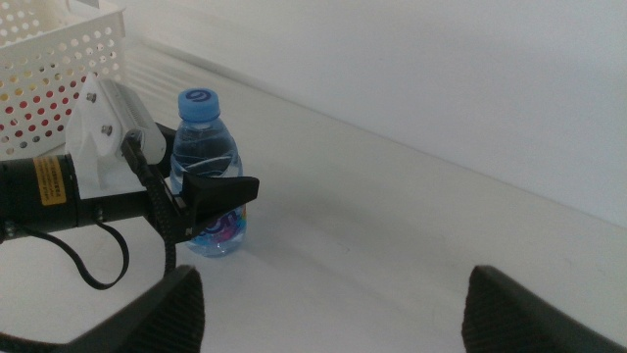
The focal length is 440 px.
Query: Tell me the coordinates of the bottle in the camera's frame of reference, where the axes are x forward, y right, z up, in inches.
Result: (14.3, -3.5, 0.6)
